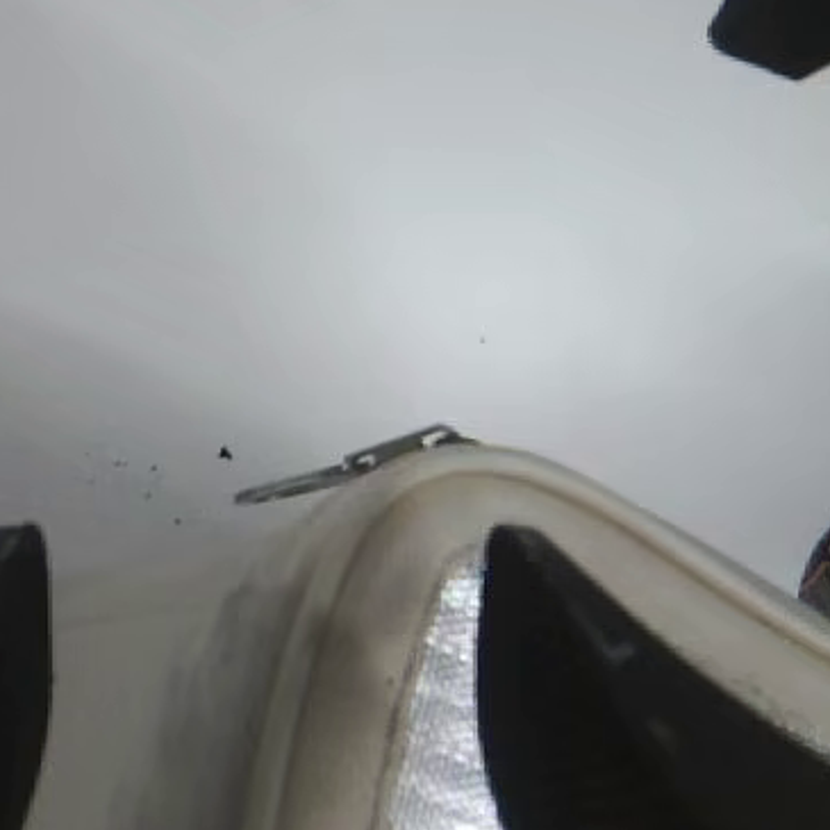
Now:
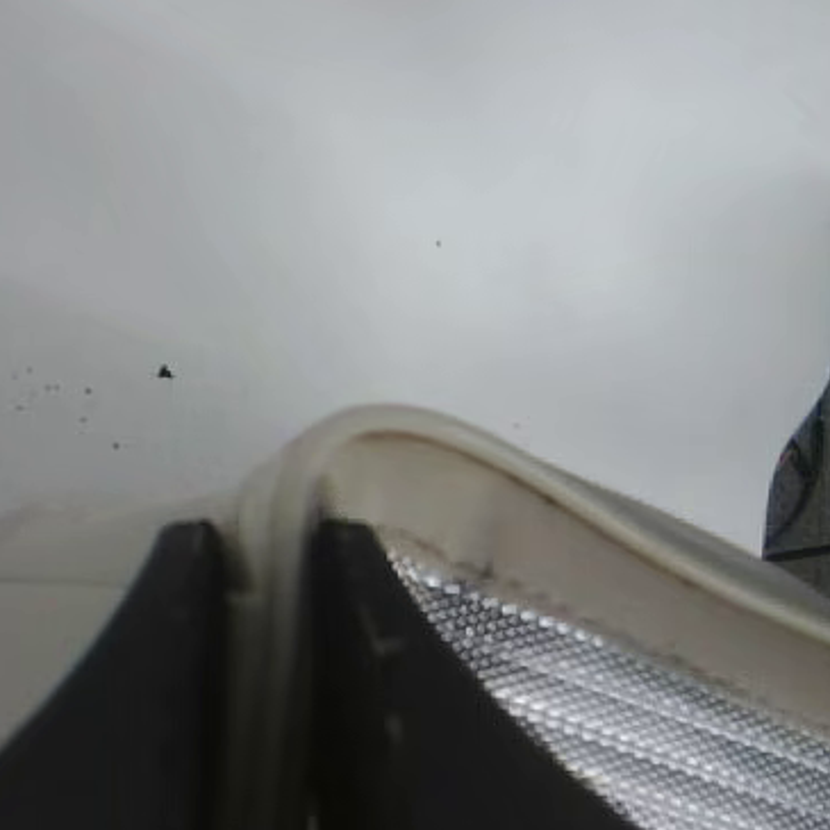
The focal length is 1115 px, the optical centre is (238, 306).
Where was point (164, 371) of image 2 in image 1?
[224, 452]
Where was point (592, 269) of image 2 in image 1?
[627, 371]
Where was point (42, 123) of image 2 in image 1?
[120, 220]
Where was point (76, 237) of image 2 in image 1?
[147, 325]
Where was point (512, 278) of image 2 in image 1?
[551, 377]
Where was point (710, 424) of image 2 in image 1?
[741, 524]
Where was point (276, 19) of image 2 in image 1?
[334, 130]
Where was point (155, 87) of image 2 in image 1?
[223, 190]
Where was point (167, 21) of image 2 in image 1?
[235, 130]
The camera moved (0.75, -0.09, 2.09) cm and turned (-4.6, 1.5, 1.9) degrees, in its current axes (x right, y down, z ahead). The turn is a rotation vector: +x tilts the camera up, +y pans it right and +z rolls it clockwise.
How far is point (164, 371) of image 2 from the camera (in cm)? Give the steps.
Match in image 1: (224, 452)
Lens distortion: small
Corrected for the turn = (224, 452) rotated by (4.6, -1.5, -1.9) degrees = (198, 363)
Parallax in x = 198 - 164 = 34 px
Pixels from centre = 198 - 238 = -40 px
Depth = (focal length * move right - pixels from centre * move ahead) / parallax = (1115 * 0.75 - (-40) * 2.09) / 34 = (836.25 - (-83.6)) / 34 = 919.85 / 34 = 27.1 cm
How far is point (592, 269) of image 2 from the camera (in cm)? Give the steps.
Match in image 1: (627, 371)
Lens distortion: small
Corrected for the turn = (627, 371) rotated by (4.6, -1.5, -1.9) degrees = (595, 269)
Parallax in x = 595 - 592 = 3 px, too small to triangulate
Depth by eye ≈ 34.1 cm
